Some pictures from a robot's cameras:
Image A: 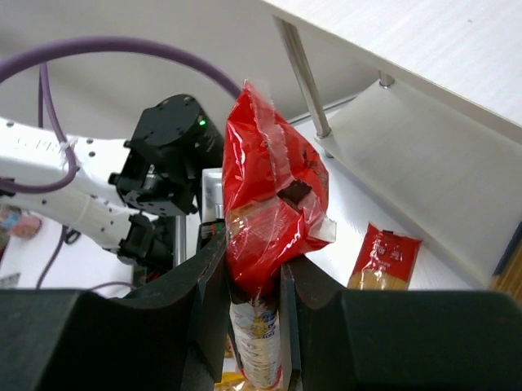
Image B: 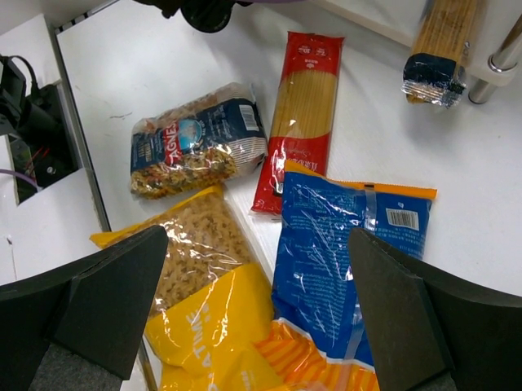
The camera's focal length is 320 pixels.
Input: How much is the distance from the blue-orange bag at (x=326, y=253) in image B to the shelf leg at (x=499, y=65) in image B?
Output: Roughly 29.1 centimetres
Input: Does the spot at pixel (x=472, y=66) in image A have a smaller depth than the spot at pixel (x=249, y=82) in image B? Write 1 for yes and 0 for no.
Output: 1
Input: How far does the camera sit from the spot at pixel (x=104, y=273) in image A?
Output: Roughly 74.0 centimetres
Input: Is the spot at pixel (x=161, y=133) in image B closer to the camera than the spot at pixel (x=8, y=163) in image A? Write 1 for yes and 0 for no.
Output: 0
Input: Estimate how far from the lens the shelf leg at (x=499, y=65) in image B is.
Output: Roughly 35.9 centimetres
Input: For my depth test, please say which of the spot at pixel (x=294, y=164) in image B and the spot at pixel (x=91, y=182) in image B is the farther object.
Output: The spot at pixel (x=91, y=182) in image B
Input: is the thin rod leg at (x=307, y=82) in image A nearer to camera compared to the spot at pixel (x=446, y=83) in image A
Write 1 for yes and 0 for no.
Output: 0
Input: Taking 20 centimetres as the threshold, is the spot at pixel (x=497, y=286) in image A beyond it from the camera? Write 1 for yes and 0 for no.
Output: 1
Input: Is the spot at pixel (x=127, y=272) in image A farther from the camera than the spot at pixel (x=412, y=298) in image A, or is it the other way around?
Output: The spot at pixel (x=127, y=272) in image A
